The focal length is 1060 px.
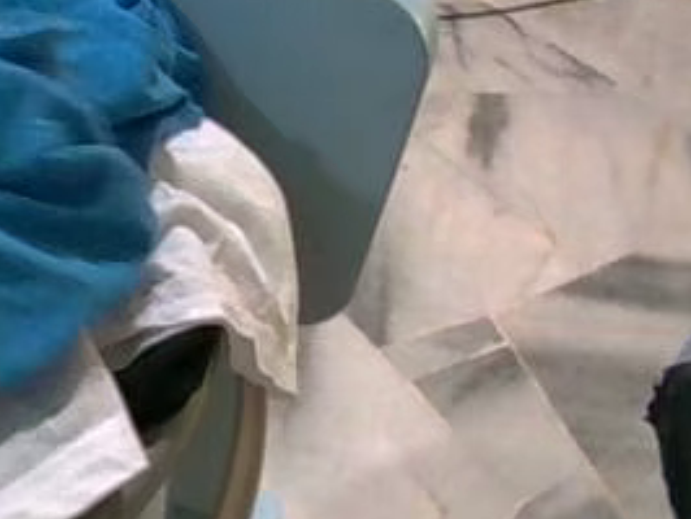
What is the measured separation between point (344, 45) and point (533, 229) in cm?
87.6

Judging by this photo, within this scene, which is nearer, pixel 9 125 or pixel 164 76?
pixel 9 125

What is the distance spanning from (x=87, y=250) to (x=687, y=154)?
1221 mm

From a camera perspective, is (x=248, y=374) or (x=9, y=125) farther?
(x=248, y=374)

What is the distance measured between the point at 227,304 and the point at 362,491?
70.2 cm

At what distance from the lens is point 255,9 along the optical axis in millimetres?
455

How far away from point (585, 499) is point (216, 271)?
30.37 inches

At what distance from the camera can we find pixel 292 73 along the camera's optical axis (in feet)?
1.535

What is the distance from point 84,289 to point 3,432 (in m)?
0.048

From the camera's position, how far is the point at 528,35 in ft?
5.167

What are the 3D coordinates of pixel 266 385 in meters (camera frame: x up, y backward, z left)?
(-0.049, -0.405, 0.031)

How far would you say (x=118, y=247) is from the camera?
0.319 m

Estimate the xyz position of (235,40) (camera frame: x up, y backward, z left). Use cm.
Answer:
(9.4, -46.5, 4.9)

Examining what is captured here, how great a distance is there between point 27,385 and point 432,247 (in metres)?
0.980

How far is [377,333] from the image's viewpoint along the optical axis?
46.03 inches

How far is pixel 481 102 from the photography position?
146.3cm

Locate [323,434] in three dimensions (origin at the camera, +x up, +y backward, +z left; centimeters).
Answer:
(-18.0, -107.0, 2.4)

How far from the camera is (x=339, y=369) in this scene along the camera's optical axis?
1.128 meters

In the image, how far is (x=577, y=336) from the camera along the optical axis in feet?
3.913

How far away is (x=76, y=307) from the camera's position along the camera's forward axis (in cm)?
30.8
